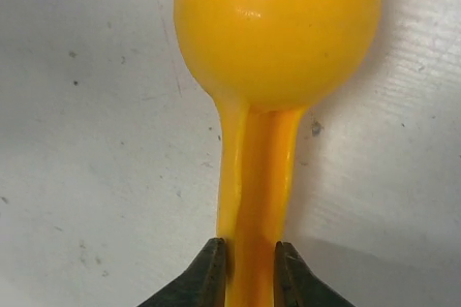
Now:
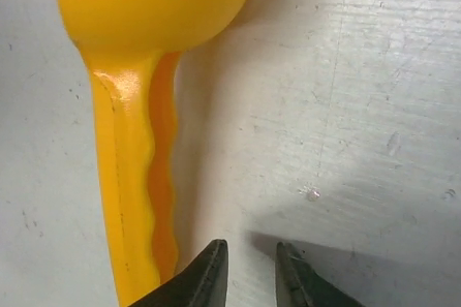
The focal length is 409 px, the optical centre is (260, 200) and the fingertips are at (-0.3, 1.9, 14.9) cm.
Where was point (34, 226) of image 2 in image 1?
[96, 264]
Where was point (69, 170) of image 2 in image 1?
[176, 212]
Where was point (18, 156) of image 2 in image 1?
[94, 181]
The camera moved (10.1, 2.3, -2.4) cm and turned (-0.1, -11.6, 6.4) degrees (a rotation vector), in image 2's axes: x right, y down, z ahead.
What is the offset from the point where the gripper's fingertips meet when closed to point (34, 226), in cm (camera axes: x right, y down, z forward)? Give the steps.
In image 1: (96, 264)
Lens distortion: small
Without the rotation = (96, 264) rotated by (0.1, 11.6, -6.4) degrees = (193, 272)
Disparity in x = 193 - 34 = 159 px
Pixels from centre = 193 - 260 = -67 px
Depth = (focal length * move right - pixels from centre * move ahead) / disparity = (409 * 10.1 - (-67) * (-2.4)) / 159 = (4130.9 - 160.8) / 159 = 3970.1 / 159 = 25.0 cm
Right of the camera: about -14.0 cm
Down from the camera: about 1.7 cm
Offset = (right, down, depth) - fingertips = (-14.0, 1.7, 25.0) - (-0.3, 1.9, 14.9) = (-13.7, -0.2, 10.1) cm
Between the fingers? no
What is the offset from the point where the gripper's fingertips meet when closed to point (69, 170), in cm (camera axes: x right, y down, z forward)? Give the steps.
In image 1: (176, 212)
Lens distortion: small
Without the rotation = (176, 212) rotated by (0.1, 11.6, -6.4) degrees = (262, 216)
Disparity in x = 262 - 69 = 193 px
Pixels from centre = 262 - 260 = 2 px
Depth = (focal length * move right - pixels from centre * move ahead) / disparity = (409 * 10.1 - 2 * (-2.4)) / 193 = (4130.9 - (-4.8)) / 193 = 4135.7 / 193 = 21.4 cm
Right of the camera = (x - centre x) * depth / focal length = (69 - 260) * 21.4 / 409 = -10.0 cm
Down from the camera = (y - centre y) * depth / focal length = (170 - 200) * 21.4 / 409 = -1.6 cm
Offset = (right, down, depth) - fingertips = (-10.0, -1.6, 21.4) - (-0.3, 1.9, 14.9) = (-9.7, -3.5, 6.5) cm
Between the fingers? no
